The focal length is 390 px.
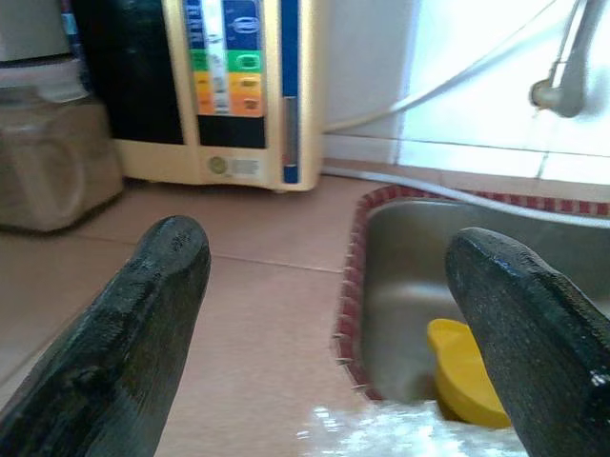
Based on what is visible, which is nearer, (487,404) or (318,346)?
(318,346)

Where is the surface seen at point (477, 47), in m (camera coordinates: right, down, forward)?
(0.204, -0.219, 0.456)

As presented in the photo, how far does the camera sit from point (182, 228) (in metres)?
0.093

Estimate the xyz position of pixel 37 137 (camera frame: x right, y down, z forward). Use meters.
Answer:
(-0.221, -0.075, 0.311)

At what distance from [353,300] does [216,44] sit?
254mm

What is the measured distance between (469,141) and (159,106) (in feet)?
1.275

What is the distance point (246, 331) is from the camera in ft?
0.871

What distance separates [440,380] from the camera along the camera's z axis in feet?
1.253

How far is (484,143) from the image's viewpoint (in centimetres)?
51.2

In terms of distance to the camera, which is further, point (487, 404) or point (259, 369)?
point (487, 404)

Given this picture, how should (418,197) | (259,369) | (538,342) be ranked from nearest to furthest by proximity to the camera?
(538,342), (259,369), (418,197)

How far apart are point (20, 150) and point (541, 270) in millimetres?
369

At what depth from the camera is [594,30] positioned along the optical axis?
1.410 ft

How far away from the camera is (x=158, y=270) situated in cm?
7.3

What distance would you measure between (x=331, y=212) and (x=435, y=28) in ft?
0.858

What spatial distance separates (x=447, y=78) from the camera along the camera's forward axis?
0.475 m

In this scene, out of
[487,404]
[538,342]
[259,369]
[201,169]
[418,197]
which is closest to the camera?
[538,342]

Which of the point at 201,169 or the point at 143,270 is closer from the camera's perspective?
the point at 143,270

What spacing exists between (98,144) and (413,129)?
0.379 meters

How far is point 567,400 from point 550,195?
0.499m

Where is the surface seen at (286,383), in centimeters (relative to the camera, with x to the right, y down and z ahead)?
(-1.3, 9.3, 23.0)

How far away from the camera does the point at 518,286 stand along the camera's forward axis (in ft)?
0.239

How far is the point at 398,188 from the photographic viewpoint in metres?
0.473
